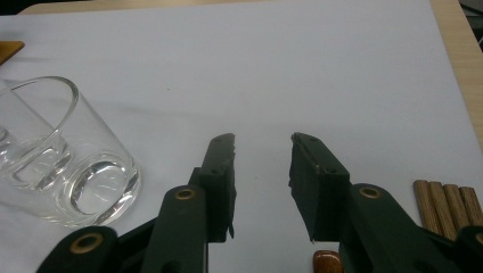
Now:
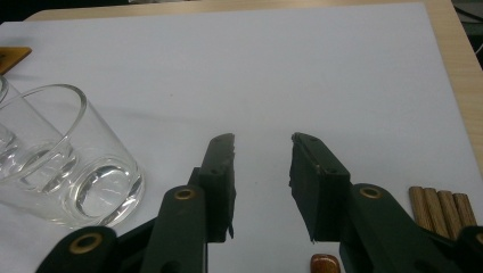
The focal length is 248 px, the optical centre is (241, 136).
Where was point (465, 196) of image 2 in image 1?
[471, 189]
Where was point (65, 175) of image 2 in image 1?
[59, 172]
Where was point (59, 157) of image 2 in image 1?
[53, 153]
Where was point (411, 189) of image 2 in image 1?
[416, 183]
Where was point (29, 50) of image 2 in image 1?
[21, 44]
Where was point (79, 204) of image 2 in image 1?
[74, 201]
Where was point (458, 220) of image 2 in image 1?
[465, 214]
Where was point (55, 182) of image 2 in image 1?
[49, 179]
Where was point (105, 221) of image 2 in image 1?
[101, 217]
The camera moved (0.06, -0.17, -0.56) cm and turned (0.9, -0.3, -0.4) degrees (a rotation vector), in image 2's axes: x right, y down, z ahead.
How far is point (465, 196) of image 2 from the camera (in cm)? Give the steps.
Match in image 1: (471, 189)
Lens distortion: small
With the camera's turn undone = (471, 189) rotated by (-0.9, 0.3, 0.4) degrees = (474, 195)
Disparity in x = 474 - 465 = 9 px, too small to triangulate
Depth by eye ≈ 14.9 cm
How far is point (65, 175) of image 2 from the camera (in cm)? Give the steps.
Match in image 1: (59, 172)
Lens distortion: small
With the camera's turn undone = (59, 172) rotated by (-0.9, 0.3, 0.4) degrees = (60, 175)
Disparity in x = 60 - 65 = -5 px, too small to triangulate
Depth by eye ≈ 14.8 cm
